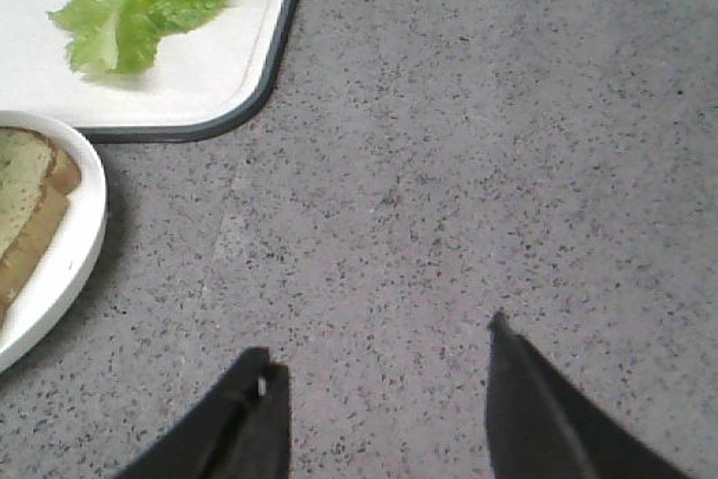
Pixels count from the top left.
[request] Left/right offset of the bread at <4, 180> with respect to the end effector?
[reply] Left: 18.9cm
[request] how far do I still have to push forward to be even with the bread at <4, 180>
[reply] 22.9cm
